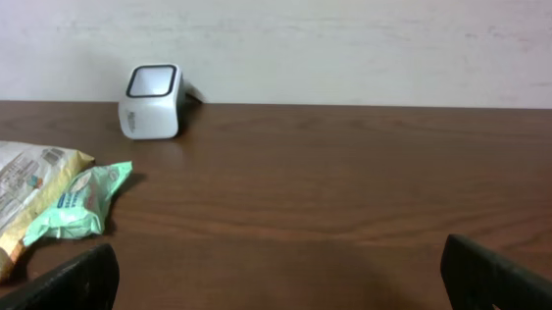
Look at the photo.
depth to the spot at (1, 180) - 31.1 cm
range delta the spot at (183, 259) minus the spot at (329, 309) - 4.4 cm
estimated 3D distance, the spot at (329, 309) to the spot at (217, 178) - 21.5 cm
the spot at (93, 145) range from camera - 48.2 cm
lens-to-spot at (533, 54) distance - 52.8 cm
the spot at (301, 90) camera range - 59.1 cm
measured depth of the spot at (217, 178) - 40.8 cm
